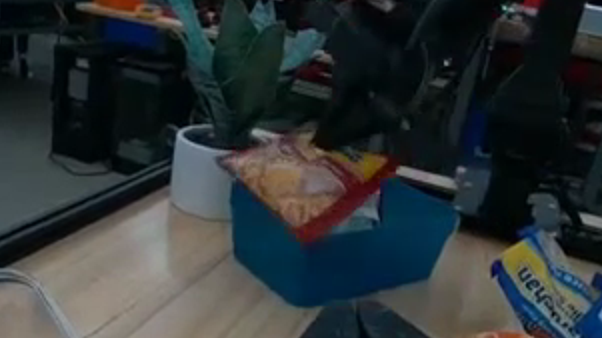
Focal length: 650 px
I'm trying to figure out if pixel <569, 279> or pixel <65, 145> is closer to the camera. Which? Pixel <569, 279> is the nearer one.
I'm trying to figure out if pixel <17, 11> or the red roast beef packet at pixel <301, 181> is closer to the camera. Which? The red roast beef packet at pixel <301, 181> is the nearer one.
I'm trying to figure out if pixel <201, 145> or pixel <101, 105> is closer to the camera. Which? Pixel <201, 145> is the nearer one.
